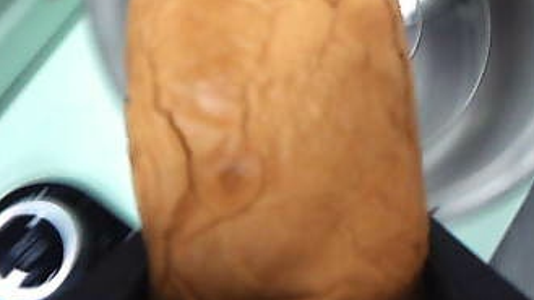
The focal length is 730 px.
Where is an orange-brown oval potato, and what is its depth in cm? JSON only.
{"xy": [273, 106], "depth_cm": 9.5}
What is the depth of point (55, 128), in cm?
27.7
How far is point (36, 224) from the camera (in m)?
0.247
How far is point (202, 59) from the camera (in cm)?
9.7
